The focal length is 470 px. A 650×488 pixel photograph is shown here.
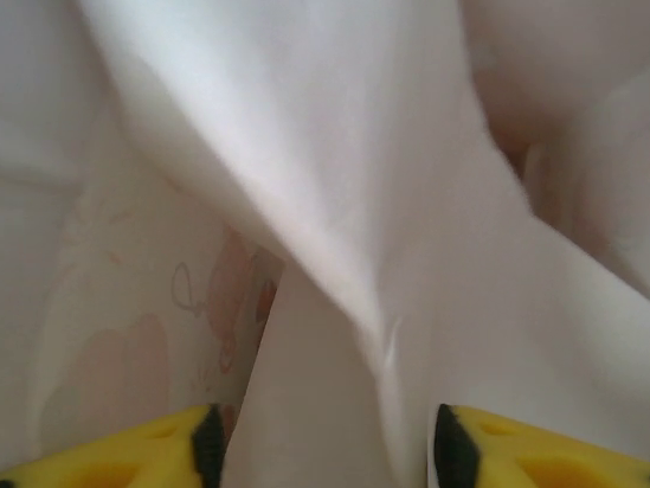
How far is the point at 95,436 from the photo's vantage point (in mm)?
84

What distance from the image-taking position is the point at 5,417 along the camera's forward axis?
6.4cm

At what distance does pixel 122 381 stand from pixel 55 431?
1.9 cm

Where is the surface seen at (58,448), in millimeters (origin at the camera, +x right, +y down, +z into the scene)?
(-43, 33, 74)

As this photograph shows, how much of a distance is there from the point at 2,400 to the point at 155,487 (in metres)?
0.025

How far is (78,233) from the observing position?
7.5 cm

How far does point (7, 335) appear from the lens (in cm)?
6.4

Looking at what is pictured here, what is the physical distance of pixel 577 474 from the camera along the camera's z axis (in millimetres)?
68

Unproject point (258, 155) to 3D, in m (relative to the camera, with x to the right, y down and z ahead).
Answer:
(-0.011, -0.015, 0.080)

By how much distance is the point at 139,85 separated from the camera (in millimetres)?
72

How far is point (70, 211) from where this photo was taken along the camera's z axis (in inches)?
2.86

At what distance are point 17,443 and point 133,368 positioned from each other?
0.029m

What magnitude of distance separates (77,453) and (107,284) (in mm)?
28

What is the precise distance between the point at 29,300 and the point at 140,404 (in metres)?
0.042

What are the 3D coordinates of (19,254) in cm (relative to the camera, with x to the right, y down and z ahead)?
(-4.3, 0.1, 6.5)

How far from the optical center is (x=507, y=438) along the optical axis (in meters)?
0.073

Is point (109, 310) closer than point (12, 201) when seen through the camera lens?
No

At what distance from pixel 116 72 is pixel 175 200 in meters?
0.036

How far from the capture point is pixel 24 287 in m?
0.066
